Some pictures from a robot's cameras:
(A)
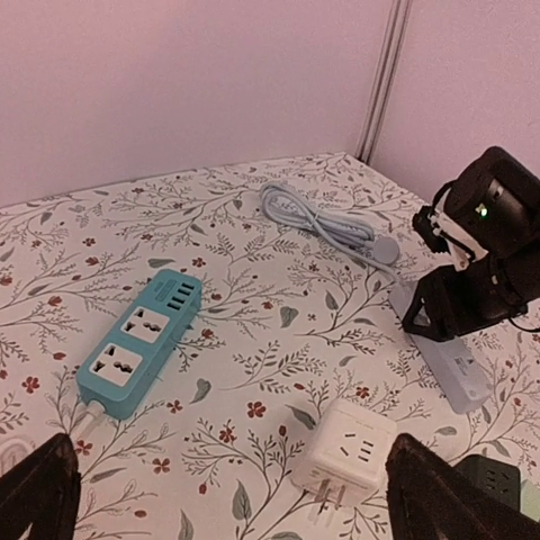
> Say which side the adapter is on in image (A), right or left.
left
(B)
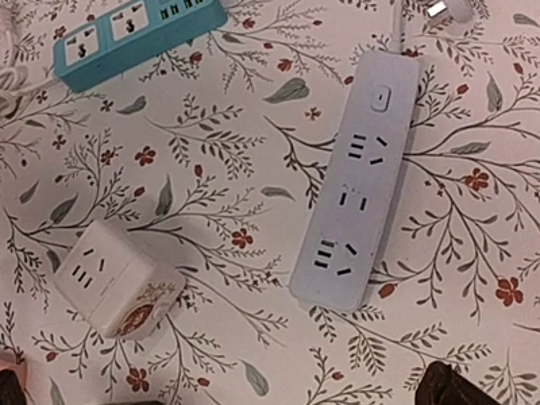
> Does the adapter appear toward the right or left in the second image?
left
